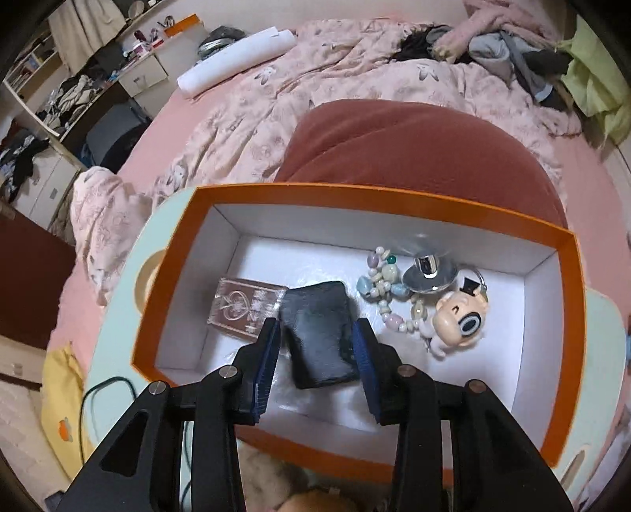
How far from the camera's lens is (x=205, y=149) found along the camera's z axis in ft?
1.653

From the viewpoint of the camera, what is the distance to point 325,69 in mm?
503

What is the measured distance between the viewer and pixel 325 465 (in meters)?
0.072

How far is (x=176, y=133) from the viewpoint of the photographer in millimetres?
616

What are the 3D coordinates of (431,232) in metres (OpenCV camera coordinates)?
(0.068, -0.018, 0.128)

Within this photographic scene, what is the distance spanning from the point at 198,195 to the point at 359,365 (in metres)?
0.139

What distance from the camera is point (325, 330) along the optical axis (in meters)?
0.133

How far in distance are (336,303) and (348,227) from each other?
46 millimetres

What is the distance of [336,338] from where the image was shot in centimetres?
13.0

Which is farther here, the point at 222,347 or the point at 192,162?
the point at 192,162

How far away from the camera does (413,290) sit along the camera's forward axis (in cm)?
13.4

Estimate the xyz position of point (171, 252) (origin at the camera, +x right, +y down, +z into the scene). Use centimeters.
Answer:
(-8.8, -0.7, 13.2)

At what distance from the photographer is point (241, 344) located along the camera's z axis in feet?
0.530

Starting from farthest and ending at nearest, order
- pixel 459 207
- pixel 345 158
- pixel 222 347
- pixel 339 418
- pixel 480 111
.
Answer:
1. pixel 480 111
2. pixel 345 158
3. pixel 222 347
4. pixel 339 418
5. pixel 459 207

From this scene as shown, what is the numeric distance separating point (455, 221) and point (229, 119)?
0.613 m

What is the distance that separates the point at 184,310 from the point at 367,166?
0.576 feet

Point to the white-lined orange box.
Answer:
[568,275]

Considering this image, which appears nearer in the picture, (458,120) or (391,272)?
(391,272)
